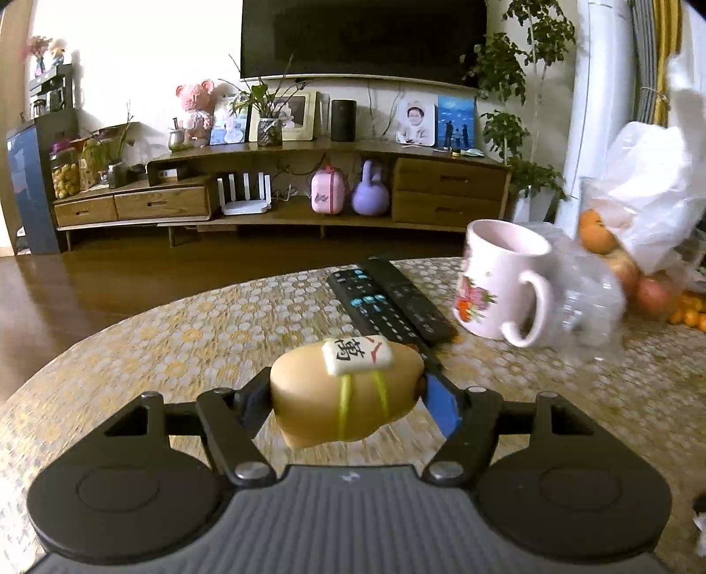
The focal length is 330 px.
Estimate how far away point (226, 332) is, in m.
0.295
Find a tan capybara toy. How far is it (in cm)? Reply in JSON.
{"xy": [334, 389], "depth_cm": 11.7}
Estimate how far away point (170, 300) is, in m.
1.147
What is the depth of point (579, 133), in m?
1.188
